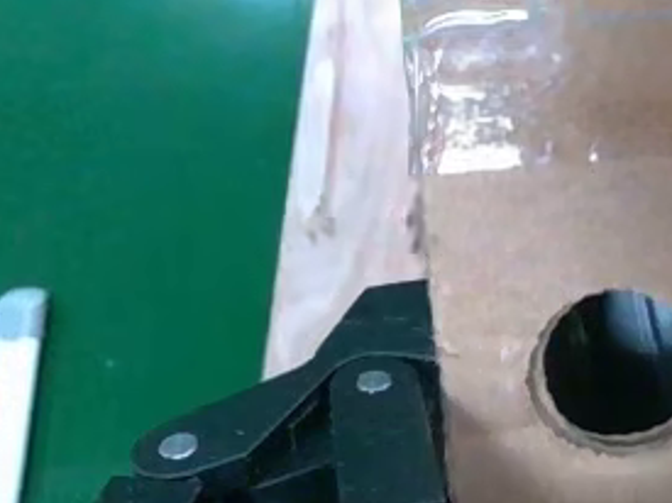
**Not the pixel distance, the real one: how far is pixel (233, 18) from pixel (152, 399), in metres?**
My estimate is 0.203 metres.

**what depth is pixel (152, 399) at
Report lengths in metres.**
Somewhere near 0.585 metres.

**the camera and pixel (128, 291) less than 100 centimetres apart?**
yes

